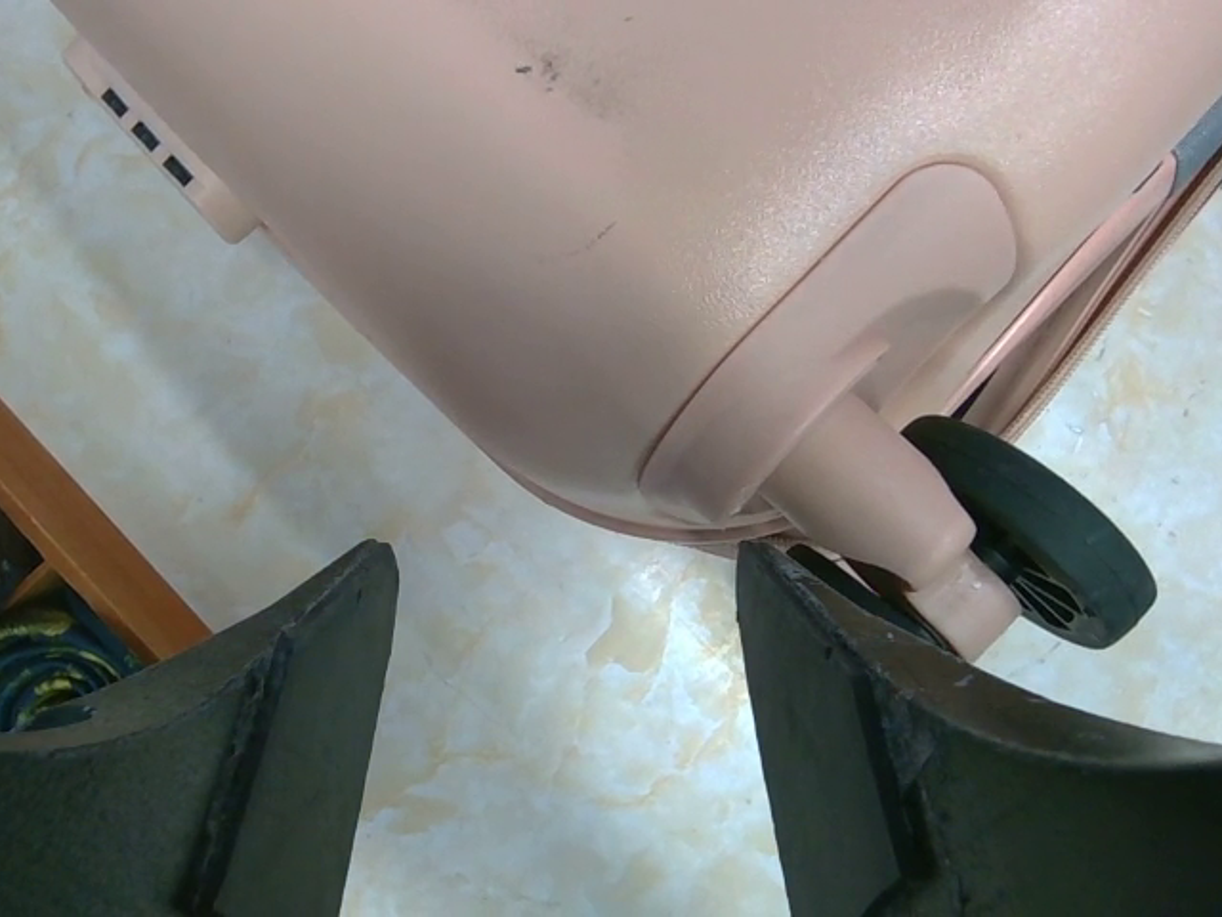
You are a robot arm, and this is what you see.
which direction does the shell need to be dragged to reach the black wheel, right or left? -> right
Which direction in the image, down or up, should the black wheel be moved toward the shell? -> up
